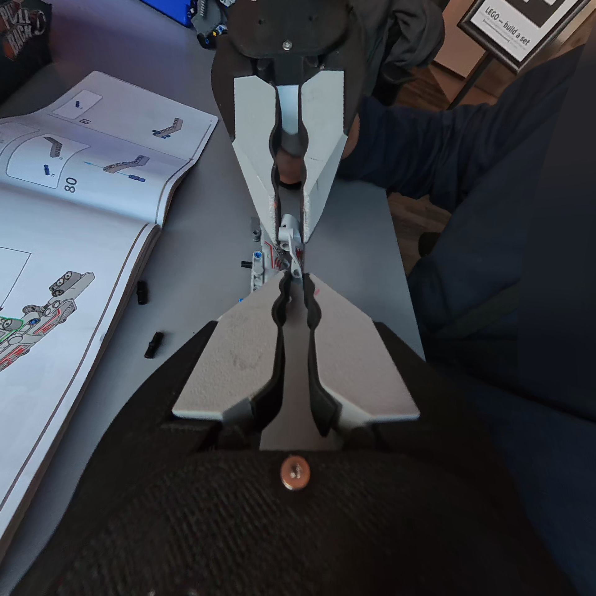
Query: Distance between the spot at pixel x=507, y=151 and the pale grey connector at pixel x=287, y=229 please
Result: 26.8 cm
Query: The spot at pixel x=28, y=329 is how far from the open instruction booklet at pixel x=80, y=225?
Result: 6.8 cm
Query: As seen in the photo, which lies farther from the camera: the open instruction booklet at pixel x=80, y=225 or the spot at pixel x=348, y=453?
Result: the open instruction booklet at pixel x=80, y=225
Query: Can you estimate how far the spot at pixel x=475, y=76 is from the spot at pixel x=97, y=498?
Result: 124.9 cm
